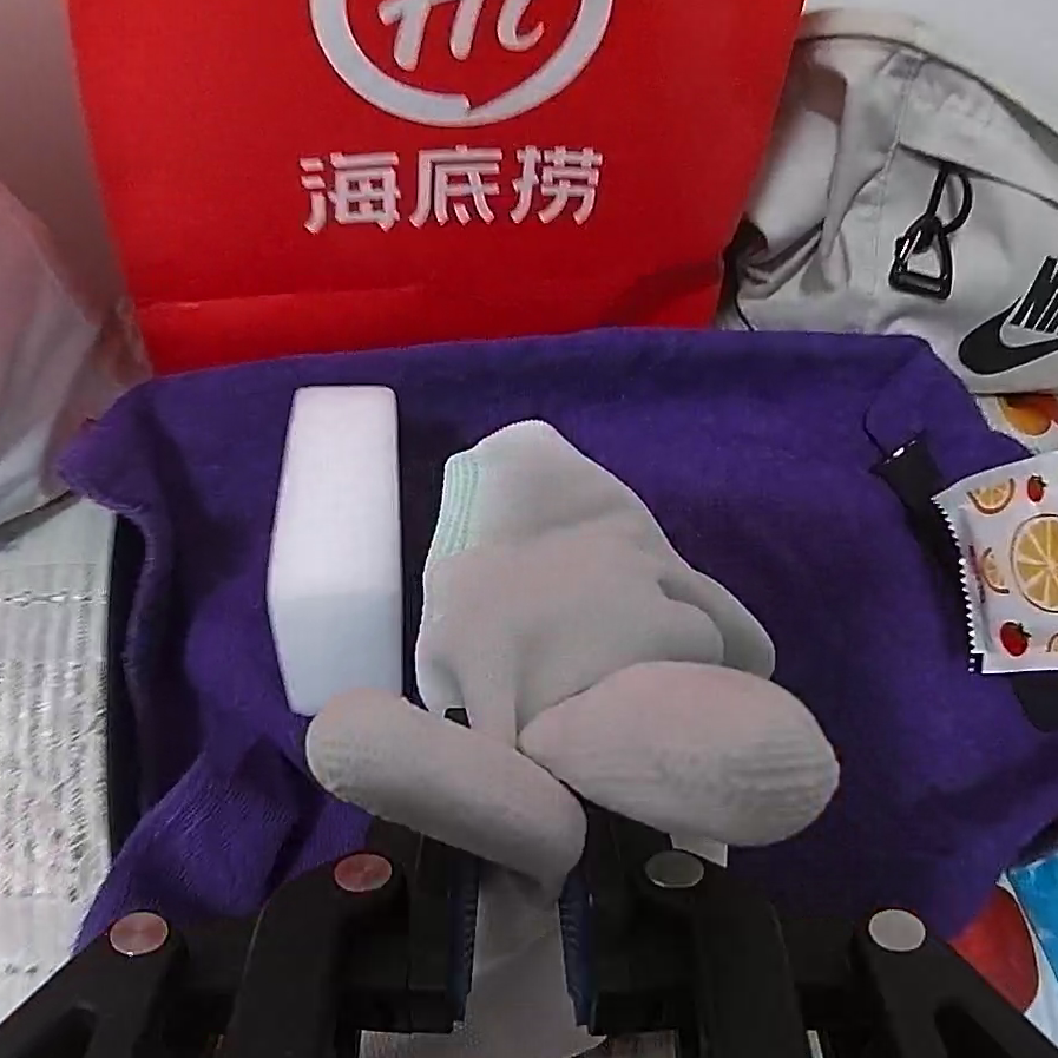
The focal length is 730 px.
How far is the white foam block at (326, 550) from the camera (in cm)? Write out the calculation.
Real span: about 3.1 cm
Edge pixels: (270, 552), (401, 549)
Span in the image = sqrt((401 - 270)^2 + (552 - 549)^2) = 131 px
Depth = focal length * real span / span in the image = 730 * 3.1 / 131 = 17.3 cm
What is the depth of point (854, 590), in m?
0.243
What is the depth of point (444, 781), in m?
0.078
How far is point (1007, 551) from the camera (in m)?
0.182
